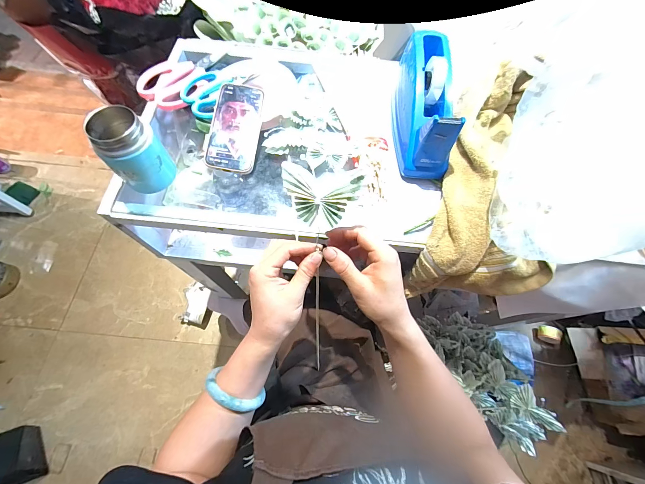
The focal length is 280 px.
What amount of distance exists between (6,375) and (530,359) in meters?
1.84

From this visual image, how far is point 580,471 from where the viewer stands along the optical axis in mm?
951

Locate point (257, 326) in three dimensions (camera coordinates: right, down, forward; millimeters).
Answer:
(-69, 90, 300)

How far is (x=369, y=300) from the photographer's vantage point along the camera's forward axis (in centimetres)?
29.3

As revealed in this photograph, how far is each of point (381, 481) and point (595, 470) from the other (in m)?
1.23

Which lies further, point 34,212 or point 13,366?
point 34,212

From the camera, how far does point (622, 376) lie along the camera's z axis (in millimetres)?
878

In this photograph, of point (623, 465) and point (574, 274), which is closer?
point (574, 274)

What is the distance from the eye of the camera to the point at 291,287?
304 mm

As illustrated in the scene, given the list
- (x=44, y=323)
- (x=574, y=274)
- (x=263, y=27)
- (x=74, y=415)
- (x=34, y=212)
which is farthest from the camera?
(x=34, y=212)

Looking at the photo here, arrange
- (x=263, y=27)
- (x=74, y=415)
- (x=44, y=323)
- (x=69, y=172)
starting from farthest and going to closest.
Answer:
(x=69, y=172)
(x=44, y=323)
(x=74, y=415)
(x=263, y=27)

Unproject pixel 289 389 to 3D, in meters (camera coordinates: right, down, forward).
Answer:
(-0.054, 0.246, 0.469)

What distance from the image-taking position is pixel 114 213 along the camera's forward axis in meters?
0.41

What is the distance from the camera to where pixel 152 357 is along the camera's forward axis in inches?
40.04

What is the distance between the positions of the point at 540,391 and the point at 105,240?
1.85 metres

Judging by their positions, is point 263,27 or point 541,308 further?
point 263,27

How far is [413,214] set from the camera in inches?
16.46

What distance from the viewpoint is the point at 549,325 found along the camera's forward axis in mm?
1123

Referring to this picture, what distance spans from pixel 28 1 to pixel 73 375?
1.28m

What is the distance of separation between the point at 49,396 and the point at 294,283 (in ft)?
3.94

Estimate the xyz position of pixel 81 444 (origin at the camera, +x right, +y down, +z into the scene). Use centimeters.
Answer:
(-77.0, 64.9, 90.2)

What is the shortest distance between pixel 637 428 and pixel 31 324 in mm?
2092

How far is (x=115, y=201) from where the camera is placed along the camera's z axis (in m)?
0.41
